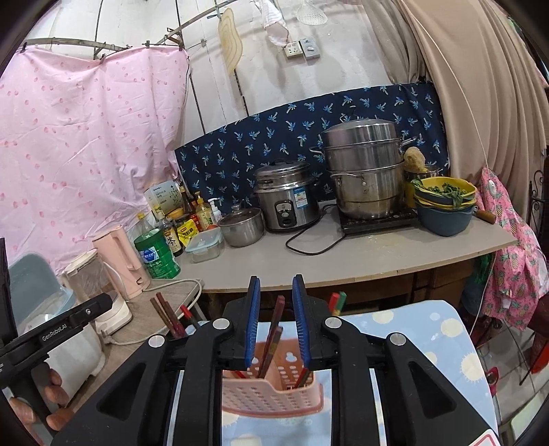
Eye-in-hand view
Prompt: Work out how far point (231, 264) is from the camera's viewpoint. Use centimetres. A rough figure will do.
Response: Maybe 72 cm.

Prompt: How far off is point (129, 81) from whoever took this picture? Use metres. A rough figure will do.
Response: Looks like 0.66 m.

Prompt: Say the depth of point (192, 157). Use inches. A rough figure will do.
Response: I'd estimate 43 in.

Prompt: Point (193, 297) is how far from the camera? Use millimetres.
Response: Its depth is about 571 mm.

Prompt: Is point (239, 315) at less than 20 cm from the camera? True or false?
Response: true

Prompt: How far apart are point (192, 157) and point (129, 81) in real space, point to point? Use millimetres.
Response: Roughly 592 mm in a straight line.

